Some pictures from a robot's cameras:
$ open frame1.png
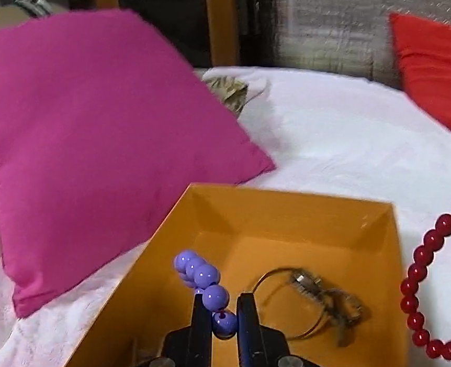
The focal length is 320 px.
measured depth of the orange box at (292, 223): 12.1 in.
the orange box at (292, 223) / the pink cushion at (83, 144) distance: 8.6 in.
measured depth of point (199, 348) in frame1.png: 3.2 in.
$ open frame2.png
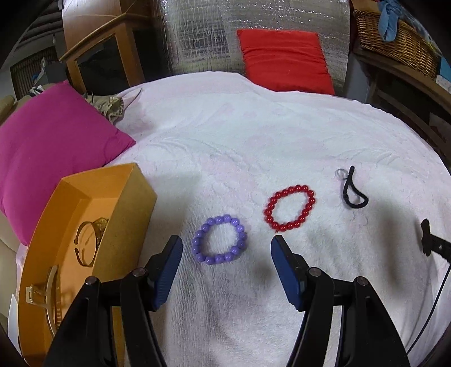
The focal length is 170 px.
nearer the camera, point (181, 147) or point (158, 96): Point (181, 147).
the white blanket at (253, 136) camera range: 11.7 in.
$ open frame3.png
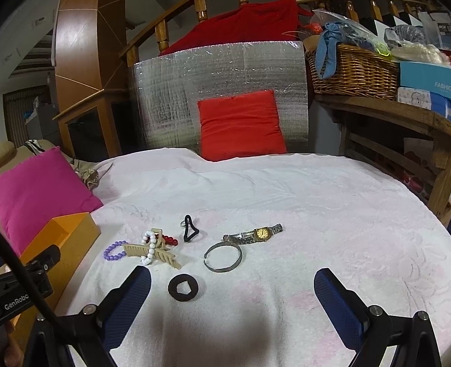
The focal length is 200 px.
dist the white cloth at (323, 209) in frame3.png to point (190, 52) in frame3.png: 40.4 in.
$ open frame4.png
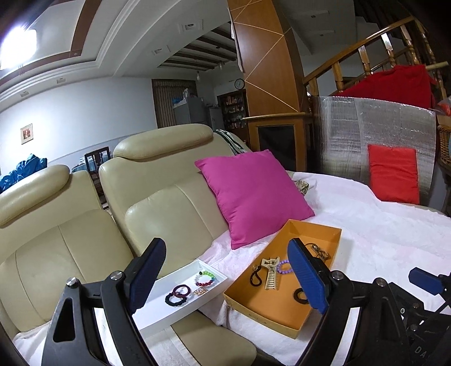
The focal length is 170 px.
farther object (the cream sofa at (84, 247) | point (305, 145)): Point (305, 145).
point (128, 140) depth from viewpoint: 24.2 in.
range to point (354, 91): 30.4 in.
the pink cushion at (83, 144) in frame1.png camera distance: 11.3 in.
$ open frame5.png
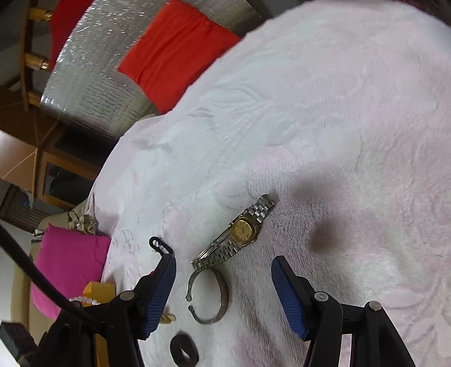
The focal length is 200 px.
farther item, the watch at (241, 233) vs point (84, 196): Point (84, 196).
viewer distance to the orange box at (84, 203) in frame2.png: 9.4 in.
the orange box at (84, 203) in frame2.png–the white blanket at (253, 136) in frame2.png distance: 13.2 in.
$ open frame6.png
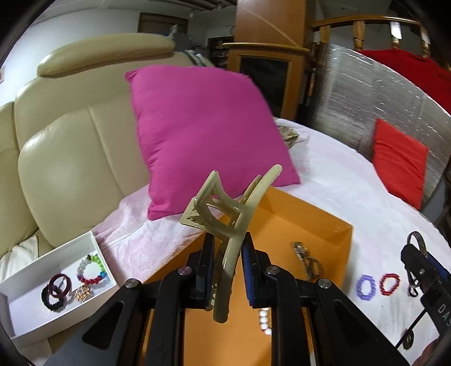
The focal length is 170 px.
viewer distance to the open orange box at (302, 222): 12.0 in.
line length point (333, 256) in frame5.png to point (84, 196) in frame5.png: 47.2 in.
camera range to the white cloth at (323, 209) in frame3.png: 14.6 in.
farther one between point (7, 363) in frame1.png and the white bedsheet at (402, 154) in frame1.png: The white bedsheet at (402, 154) in frame1.png.
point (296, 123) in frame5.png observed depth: 7.1 in.
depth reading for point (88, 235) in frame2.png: 7.5 in.
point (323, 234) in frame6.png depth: 11.2 in.
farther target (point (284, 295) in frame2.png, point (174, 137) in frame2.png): Point (174, 137) in frame2.png.
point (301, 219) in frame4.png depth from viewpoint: 26.1 in.
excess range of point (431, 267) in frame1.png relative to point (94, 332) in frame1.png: 3.3 in.
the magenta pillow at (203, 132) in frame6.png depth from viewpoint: 11.7 in.
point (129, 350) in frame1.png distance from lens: 8.6 in.
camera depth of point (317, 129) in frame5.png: 6.3 in.
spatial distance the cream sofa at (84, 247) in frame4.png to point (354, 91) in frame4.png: 66.2 in.
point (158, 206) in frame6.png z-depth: 12.4 in.
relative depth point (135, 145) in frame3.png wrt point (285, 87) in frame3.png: 6.2 in.
